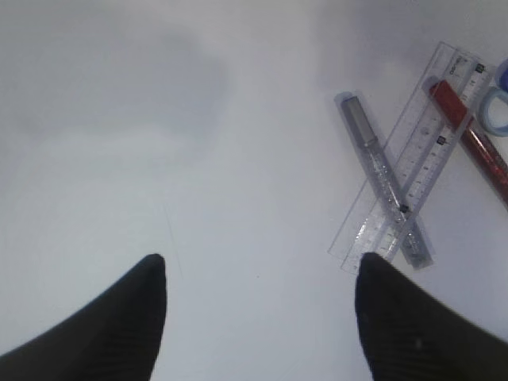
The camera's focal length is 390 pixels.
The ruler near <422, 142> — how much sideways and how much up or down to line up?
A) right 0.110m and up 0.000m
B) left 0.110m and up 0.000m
A
